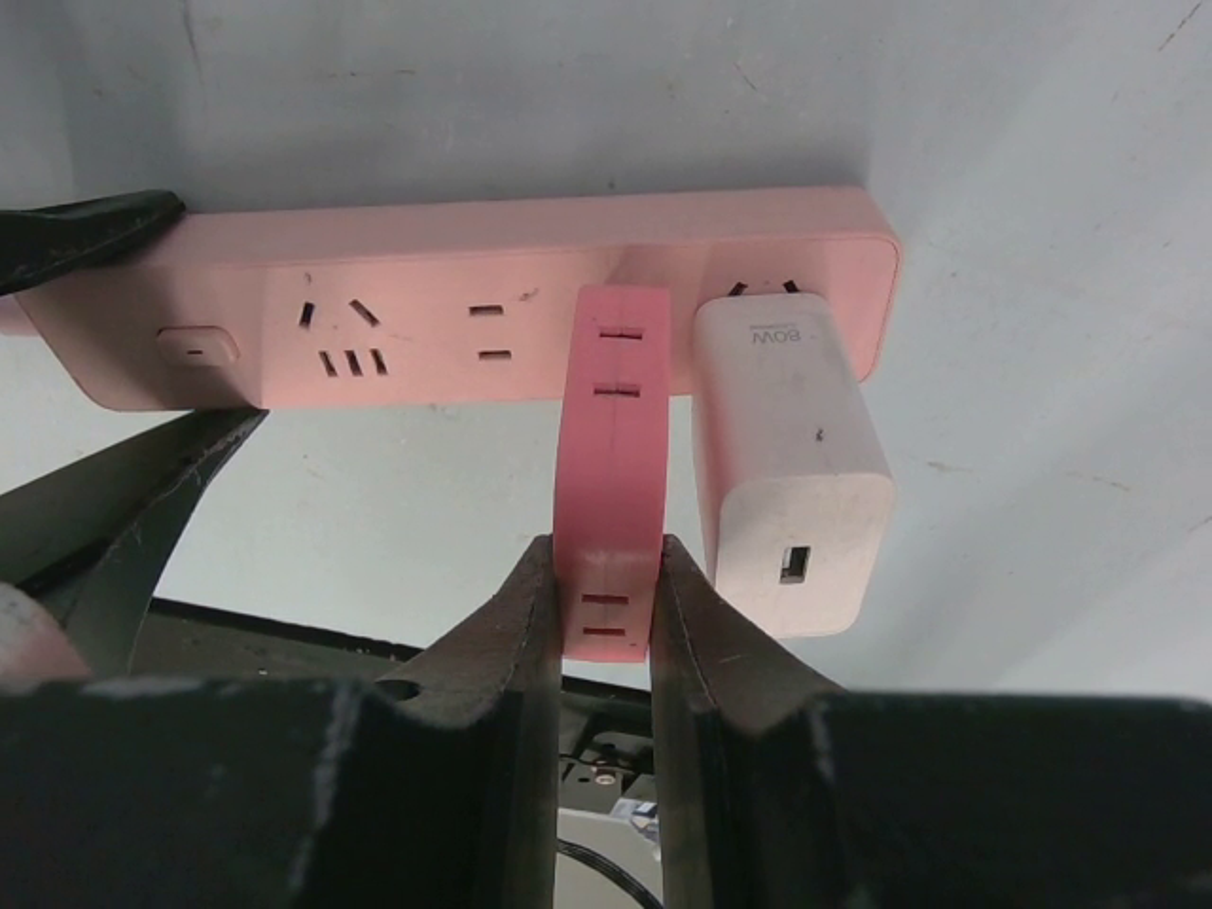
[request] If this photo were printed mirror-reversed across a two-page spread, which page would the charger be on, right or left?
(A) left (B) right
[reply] (A) left
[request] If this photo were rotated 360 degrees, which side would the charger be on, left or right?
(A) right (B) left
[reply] (A) right
